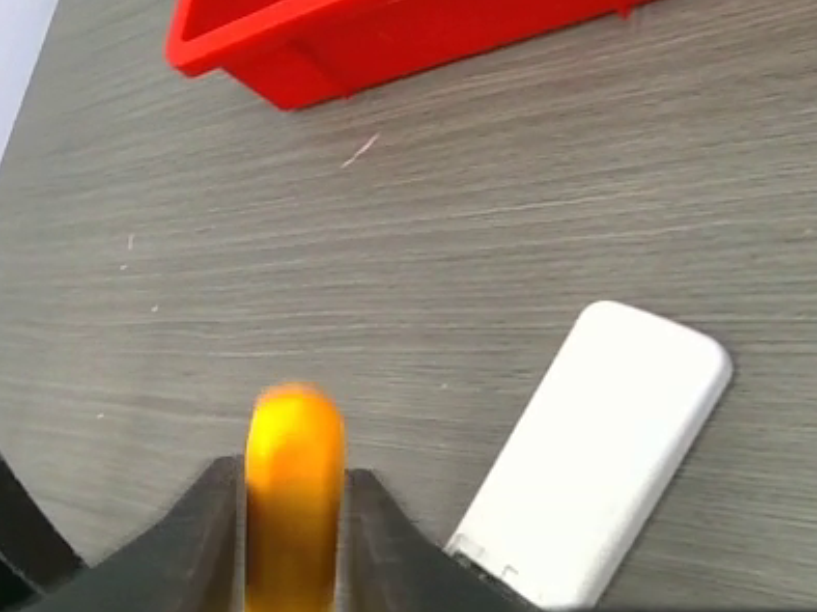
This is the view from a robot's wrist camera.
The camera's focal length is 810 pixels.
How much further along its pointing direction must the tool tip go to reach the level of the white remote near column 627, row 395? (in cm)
9cm

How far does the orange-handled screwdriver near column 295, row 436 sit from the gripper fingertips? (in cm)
3cm

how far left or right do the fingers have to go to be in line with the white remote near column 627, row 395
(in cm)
right by 11cm

